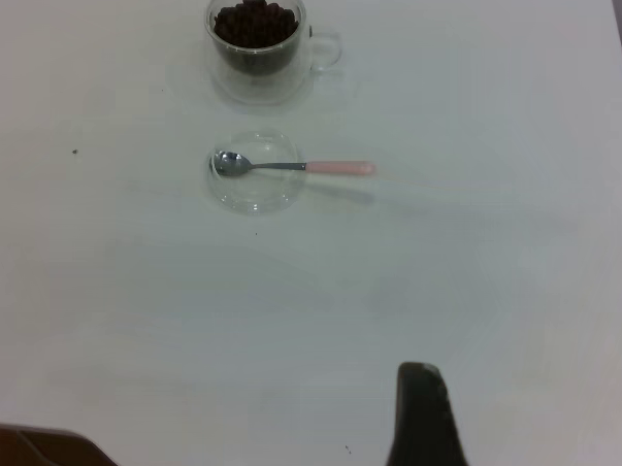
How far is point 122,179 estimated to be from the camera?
55.5cm

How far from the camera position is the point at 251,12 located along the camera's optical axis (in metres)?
0.554

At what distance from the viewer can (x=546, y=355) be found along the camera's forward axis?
478 mm

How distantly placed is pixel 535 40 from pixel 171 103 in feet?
1.206

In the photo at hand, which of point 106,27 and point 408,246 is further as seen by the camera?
point 106,27

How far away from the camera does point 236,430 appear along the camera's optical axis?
0.450 m

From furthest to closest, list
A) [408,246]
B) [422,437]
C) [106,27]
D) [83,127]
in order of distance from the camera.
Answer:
[106,27], [83,127], [408,246], [422,437]

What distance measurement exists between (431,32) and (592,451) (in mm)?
417

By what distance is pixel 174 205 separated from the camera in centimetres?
54.2

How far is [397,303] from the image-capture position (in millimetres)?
498

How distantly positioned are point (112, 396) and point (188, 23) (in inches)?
15.19

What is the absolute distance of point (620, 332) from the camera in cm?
48.7

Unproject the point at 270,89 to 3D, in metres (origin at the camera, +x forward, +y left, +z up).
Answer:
(0.590, 0.038, 0.135)

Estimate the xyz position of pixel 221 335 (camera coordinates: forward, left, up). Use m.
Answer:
(0.484, 0.069, -0.079)

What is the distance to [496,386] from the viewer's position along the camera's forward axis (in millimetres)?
466

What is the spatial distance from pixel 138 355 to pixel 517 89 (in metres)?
0.422

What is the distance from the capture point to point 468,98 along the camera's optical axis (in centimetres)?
60.2

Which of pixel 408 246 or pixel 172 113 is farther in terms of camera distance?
pixel 172 113

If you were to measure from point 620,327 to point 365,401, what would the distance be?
207mm

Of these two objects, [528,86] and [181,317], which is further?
[528,86]

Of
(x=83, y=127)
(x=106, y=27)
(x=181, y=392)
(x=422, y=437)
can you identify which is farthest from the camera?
(x=106, y=27)

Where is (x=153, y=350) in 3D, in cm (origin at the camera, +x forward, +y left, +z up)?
(47.8, 12.0, -8.9)

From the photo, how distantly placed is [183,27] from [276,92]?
13.5 centimetres
